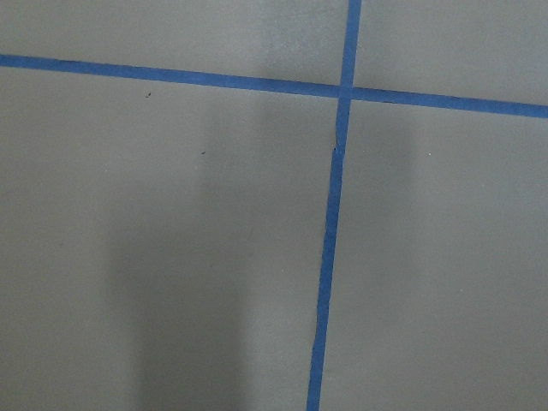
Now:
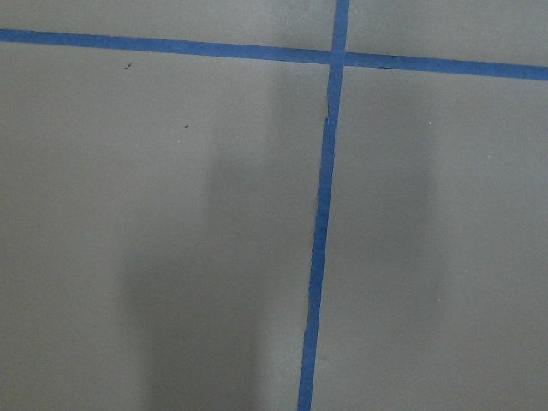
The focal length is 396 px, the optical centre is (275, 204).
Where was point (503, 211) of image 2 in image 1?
[496, 236]
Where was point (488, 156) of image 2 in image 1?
[482, 185]
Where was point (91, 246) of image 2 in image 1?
[110, 265]
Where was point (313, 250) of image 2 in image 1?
[321, 270]
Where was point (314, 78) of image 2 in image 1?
[324, 110]
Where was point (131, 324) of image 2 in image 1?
[148, 340]
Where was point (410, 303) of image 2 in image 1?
[410, 320]
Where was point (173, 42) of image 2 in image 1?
[192, 73]
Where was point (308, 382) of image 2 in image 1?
[315, 393]
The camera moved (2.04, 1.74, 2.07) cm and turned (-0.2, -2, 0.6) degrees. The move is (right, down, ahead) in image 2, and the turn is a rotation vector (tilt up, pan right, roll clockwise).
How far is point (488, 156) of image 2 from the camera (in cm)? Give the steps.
Match in image 1: (482, 185)
Lens distortion: small
Without the rotation = (482, 185) rotated by (0.2, 2, -0.6) degrees = (500, 181)
Shift in y = 181 − 156 = 25 px
Pixels from centre = 181 − 204 = -23 px
Depth = (focal length × move down − pixels from centre × move ahead) ÷ shift = (396 × 1.74 − (-23) × 2.07) ÷ 25 = (689.04 − (-47.61)) ÷ 25 = 736.65 ÷ 25 = 29.5 cm
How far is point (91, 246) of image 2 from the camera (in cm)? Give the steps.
Match in image 1: (110, 265)
Lens distortion: small
Without the rotation = (110, 265) rotated by (0.2, 2, -0.6) degrees = (127, 264)
Shift in x = 127 − 91 = 36 px
Pixels from centre = 127 − 275 = -148 px
Depth = (focal length × move right − pixels from centre × move ahead) ÷ shift = (396 × 2.04 − (-148) × 2.07) ÷ 36 = (807.84 − (-306.36)) ÷ 36 = 1114.2 ÷ 36 = 31.0 cm
